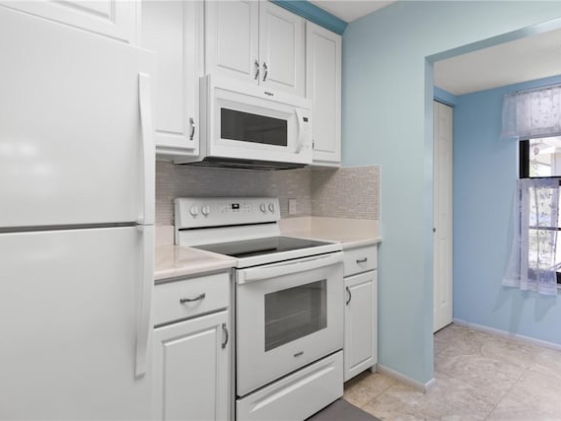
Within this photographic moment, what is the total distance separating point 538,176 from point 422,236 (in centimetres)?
170

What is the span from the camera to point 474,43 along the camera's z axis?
1.93 metres

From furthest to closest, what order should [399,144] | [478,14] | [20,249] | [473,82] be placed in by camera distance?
[473,82] > [399,144] > [478,14] > [20,249]

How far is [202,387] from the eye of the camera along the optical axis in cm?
150

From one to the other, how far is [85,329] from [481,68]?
3.13 meters

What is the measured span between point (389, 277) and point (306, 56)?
155 centimetres

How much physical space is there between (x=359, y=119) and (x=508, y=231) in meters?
1.81

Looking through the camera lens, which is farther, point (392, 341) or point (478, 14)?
point (392, 341)

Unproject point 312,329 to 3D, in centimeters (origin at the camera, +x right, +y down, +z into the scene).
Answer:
(17, 64, 192)

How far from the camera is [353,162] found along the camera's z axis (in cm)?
255

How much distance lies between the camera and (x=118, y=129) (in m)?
1.11

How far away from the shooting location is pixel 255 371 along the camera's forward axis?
5.42 ft

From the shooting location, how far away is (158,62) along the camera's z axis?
167cm

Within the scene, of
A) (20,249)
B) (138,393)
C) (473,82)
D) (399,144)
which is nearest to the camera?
(20,249)

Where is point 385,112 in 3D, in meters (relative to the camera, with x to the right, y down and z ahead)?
(0.70, -0.64, 2.35)

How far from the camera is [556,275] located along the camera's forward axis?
291 cm

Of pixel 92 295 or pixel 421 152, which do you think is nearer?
pixel 92 295

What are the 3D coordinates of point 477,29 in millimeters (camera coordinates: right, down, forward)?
(1060, -975, 1902)

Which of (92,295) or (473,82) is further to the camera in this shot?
(473,82)

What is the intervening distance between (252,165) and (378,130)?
0.89 meters

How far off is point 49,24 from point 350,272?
6.05 feet

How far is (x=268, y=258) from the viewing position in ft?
5.58

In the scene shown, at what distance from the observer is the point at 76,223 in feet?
3.43
